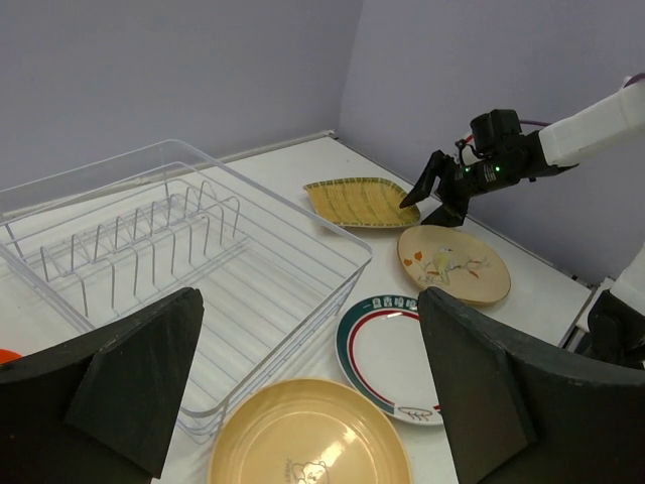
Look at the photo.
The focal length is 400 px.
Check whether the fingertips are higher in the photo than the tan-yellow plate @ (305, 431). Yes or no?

Yes

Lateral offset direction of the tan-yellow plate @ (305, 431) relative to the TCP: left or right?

Left

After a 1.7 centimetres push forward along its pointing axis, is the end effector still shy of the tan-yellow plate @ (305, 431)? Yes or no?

Yes

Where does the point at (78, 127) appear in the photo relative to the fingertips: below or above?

Above

